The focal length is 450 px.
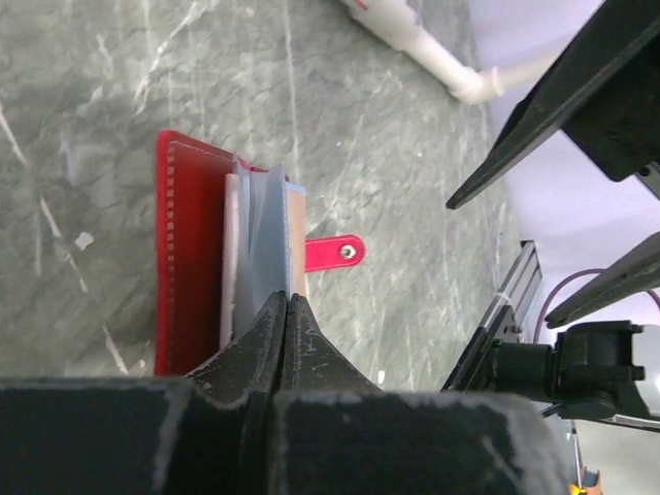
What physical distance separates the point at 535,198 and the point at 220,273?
67.6 centimetres

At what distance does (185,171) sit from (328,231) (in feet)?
0.625

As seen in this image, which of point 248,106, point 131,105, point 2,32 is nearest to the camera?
point 2,32

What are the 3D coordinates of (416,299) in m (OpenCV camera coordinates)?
(0.077, 0.047, 0.407)

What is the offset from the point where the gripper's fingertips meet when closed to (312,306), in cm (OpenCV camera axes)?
(0.2, 2.1, 14.5)

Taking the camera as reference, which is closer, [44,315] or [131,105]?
[44,315]

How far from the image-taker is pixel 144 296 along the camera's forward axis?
201 millimetres

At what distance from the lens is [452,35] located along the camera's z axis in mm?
544

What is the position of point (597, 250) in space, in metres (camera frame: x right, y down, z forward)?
(0.405, 0.004, 0.691)

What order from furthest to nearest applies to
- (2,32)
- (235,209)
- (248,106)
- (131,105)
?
(248,106) → (131,105) → (2,32) → (235,209)

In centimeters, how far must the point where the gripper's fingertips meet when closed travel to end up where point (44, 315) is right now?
10.1

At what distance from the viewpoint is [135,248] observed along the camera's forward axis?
20.0cm

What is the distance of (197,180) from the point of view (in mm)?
134

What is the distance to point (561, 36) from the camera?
1.981ft

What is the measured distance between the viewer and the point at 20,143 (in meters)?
0.166

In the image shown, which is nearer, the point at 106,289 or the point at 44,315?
the point at 44,315

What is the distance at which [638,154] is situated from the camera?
20.1 cm

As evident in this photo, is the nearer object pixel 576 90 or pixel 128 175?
pixel 576 90

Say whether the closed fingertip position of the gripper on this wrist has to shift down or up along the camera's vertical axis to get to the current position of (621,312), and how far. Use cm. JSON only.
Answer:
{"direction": "down", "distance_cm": 8.3}

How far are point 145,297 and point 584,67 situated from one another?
20.4cm

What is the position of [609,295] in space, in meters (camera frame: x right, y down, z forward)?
(0.105, 0.018, 0.172)

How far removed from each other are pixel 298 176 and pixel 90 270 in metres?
0.149

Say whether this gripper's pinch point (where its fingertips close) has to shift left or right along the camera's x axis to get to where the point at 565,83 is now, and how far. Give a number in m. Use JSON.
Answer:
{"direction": "right", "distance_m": 0.103}

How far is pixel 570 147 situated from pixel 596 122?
19.72 inches

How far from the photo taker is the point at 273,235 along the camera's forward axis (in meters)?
0.135

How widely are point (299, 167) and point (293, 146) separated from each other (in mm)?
14

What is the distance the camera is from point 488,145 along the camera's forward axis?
61.0 cm
